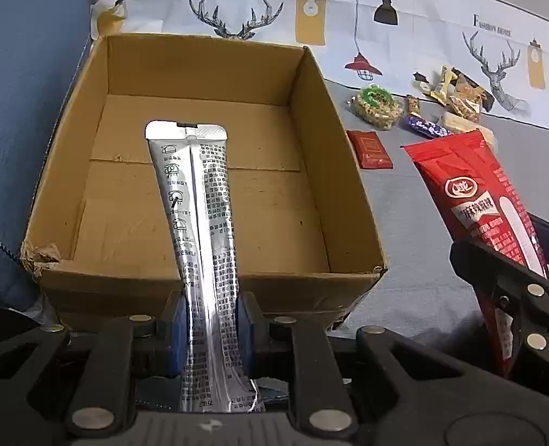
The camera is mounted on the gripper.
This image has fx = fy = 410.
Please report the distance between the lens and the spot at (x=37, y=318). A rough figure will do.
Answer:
That's 35 cm.
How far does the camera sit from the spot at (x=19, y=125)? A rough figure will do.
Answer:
Somewhere near 34 cm.
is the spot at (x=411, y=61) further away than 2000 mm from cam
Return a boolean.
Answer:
false
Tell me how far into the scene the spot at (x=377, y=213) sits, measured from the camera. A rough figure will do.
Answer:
Looks like 52 cm.
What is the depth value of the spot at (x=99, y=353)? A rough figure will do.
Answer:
Roughly 8 cm.
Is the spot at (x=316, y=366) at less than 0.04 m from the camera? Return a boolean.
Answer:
false
